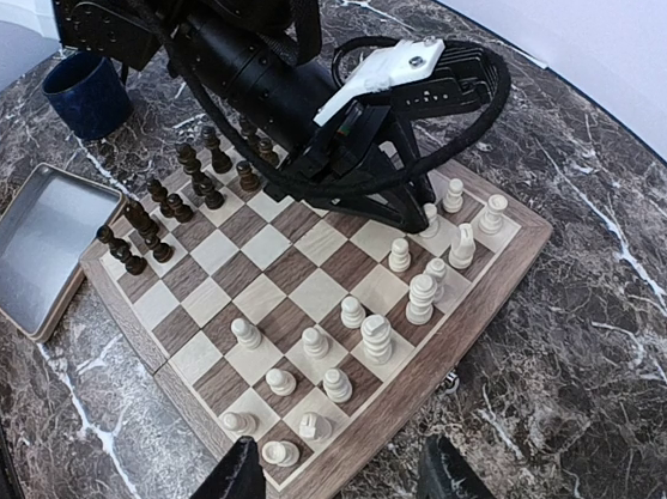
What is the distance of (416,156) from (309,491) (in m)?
0.22

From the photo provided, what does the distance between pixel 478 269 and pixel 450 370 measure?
0.246 ft

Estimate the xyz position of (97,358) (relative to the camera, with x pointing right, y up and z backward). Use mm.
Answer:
(-199, -92, -299)

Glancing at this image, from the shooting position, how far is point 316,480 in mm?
221

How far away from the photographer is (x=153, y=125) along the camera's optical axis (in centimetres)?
42.8

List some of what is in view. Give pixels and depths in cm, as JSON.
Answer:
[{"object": "board", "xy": [447, 366], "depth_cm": 24.7}]

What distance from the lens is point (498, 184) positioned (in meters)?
0.35

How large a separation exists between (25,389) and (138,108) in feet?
1.13

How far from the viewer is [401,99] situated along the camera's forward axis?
0.640 feet

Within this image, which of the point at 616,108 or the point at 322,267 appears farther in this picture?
the point at 616,108

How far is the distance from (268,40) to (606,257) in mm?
315

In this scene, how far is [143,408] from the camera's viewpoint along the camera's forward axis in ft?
0.91

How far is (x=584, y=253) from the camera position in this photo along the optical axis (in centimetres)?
30.8

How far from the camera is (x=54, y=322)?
1.021 ft

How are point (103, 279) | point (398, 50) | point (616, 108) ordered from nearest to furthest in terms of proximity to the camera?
1. point (398, 50)
2. point (103, 279)
3. point (616, 108)

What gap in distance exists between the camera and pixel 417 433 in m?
0.26

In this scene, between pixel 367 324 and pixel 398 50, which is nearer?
pixel 398 50

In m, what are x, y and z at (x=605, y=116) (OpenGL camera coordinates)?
(0.310, 0.152, -0.381)
